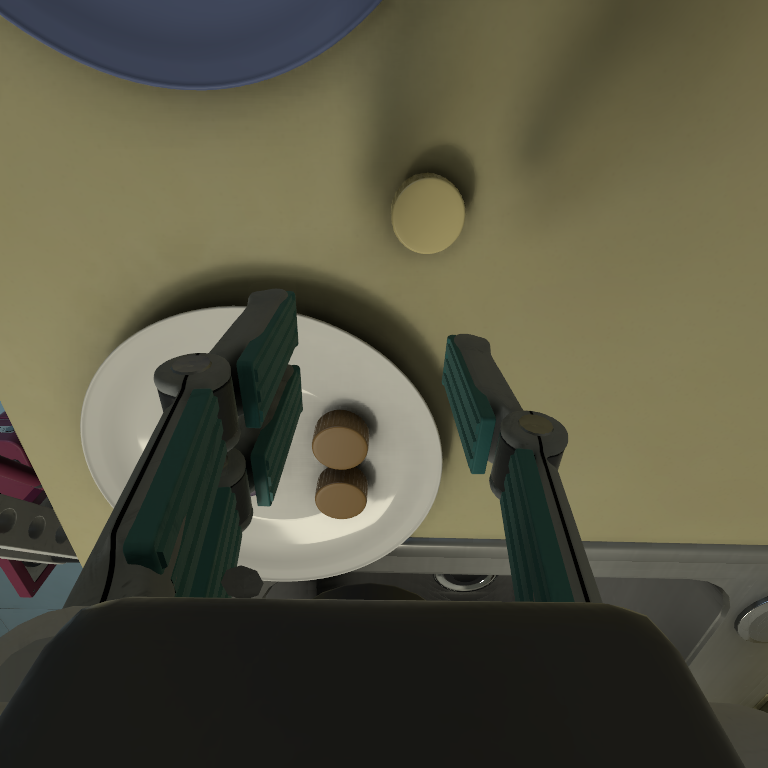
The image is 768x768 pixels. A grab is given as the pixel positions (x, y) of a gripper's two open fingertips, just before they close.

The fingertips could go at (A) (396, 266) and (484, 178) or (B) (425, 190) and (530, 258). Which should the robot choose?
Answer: A

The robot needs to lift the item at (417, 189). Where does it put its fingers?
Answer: [[373, 241], [481, 178]]

